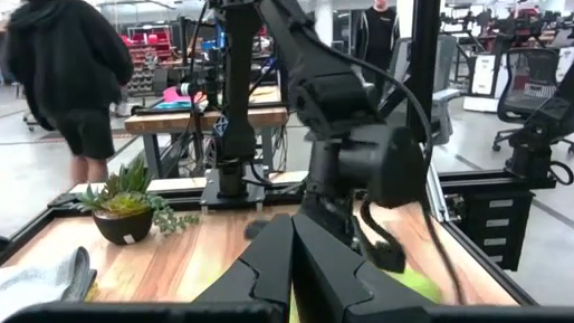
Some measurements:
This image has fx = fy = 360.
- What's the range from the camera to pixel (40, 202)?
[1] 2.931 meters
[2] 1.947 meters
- 1
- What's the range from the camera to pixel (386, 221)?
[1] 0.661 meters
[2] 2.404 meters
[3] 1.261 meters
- 1
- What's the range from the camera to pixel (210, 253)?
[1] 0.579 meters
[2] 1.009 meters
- 1
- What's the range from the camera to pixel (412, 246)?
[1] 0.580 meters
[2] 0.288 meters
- 1
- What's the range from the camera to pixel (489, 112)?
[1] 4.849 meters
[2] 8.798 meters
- 1
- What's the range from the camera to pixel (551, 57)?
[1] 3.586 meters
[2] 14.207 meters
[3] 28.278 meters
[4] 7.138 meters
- 1
